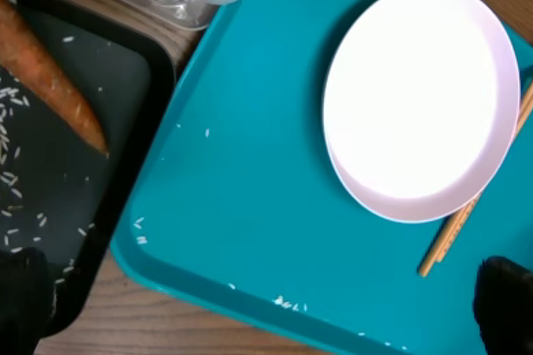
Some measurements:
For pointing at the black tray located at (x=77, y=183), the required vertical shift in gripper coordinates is down.
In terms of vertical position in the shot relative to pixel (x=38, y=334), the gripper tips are further up.
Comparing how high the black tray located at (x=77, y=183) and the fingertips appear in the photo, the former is higher.
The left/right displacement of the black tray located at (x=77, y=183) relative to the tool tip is 12 centimetres to the left.
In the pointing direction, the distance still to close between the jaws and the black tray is 16 centimetres.
